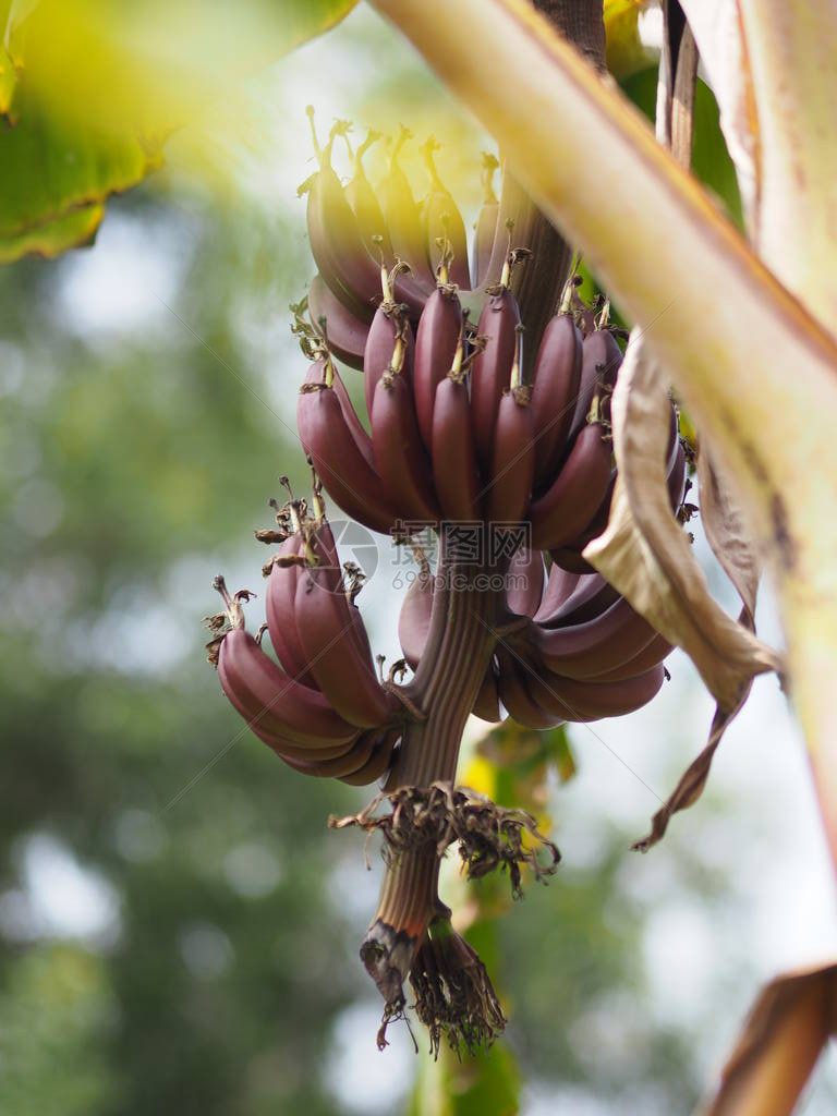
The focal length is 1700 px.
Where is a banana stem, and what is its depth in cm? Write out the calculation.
Position in the image: (431, 761)
Edge pixels: (387, 1009), (471, 567)
Apparent span = sqrt((471 - 387)^2 + (1009 - 567)^2) = 450 px
Physical span ≈ 34.0 cm
Depth = focal length * physical span / apparent span = 1700 * 34.0 / 450 = 128.4 cm
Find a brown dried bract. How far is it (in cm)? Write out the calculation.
Position in the image: (460, 827)
Edge pixels: (330, 819), (558, 853)
Apparent span = sqrt((558 - 330)^2 + (853 - 819)^2) = 231 px
Physical span ≈ 16.5 cm
Depth = focal length * physical span / apparent span = 1700 * 16.5 / 231 = 121.4 cm
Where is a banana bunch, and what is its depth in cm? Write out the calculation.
Position in the image: (437, 482)
Edge pixels: (384, 773), (433, 143)
Apparent span = sqrt((433 - 384)^2 + (773 - 143)^2) = 632 px
Physical span ≈ 49.5 cm
Depth = focal length * physical span / apparent span = 1700 * 49.5 / 632 = 133.1 cm
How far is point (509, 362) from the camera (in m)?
1.30
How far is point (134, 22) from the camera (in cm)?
151.0
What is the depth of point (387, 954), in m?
1.20
